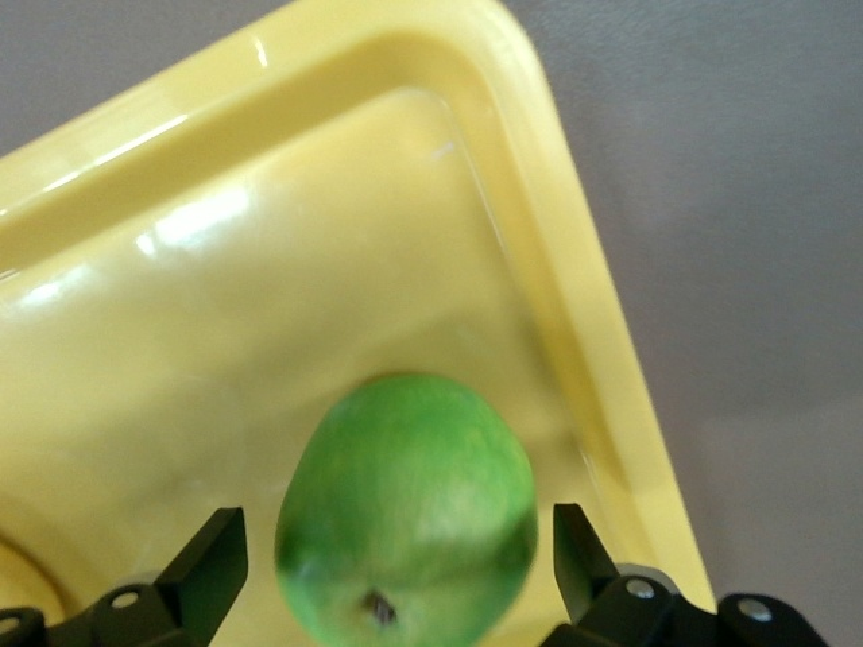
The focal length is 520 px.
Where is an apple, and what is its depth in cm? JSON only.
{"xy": [406, 506], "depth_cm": 12.8}
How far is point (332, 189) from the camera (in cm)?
16.3
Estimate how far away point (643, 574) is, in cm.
11.4
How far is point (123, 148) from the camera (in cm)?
13.7
